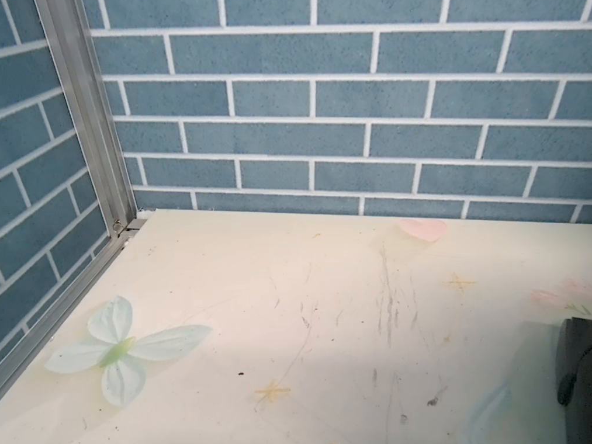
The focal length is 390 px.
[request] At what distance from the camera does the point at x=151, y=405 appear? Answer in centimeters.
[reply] 24.4 centimeters
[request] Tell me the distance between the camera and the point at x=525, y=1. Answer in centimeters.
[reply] 38.8 centimeters
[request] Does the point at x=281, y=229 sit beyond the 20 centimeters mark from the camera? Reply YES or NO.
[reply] YES
